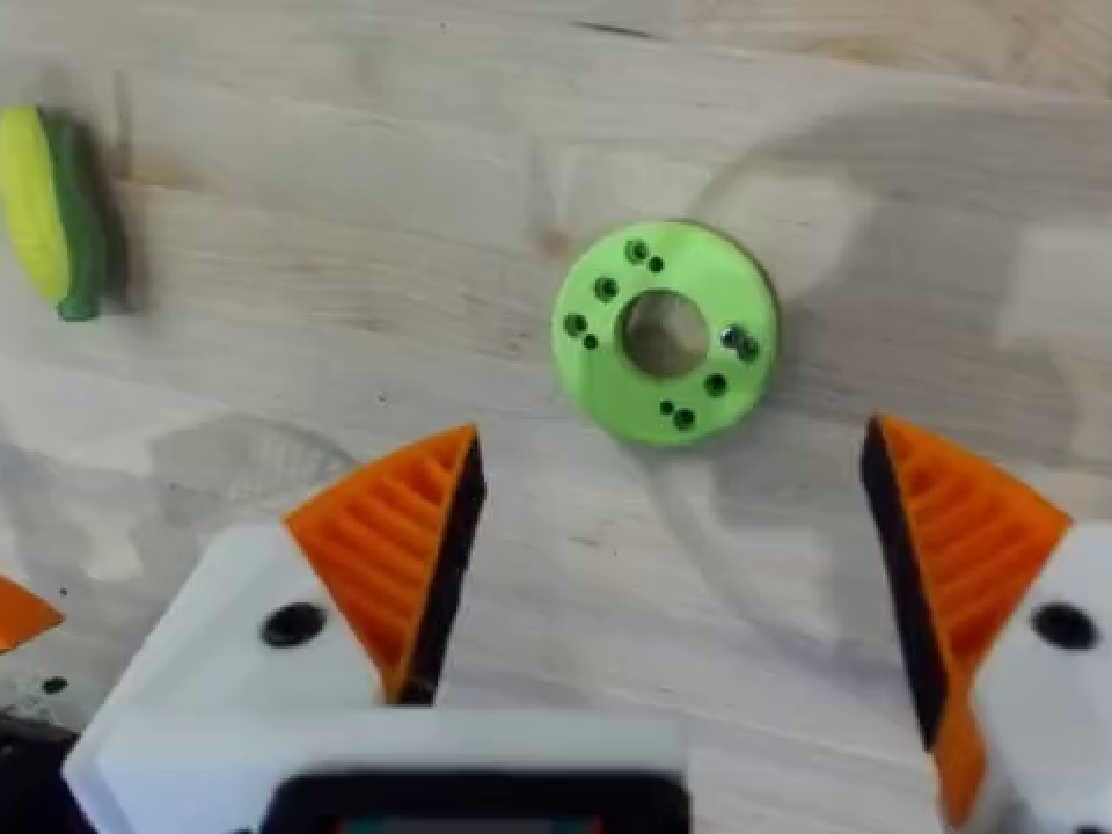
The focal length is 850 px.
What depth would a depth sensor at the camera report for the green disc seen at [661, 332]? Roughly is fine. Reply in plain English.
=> Maybe 35 cm.
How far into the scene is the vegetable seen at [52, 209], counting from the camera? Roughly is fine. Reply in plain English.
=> Estimated at 35 cm.
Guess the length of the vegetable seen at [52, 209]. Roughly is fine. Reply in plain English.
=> I'd put the vegetable seen at [52, 209] at 9 cm.
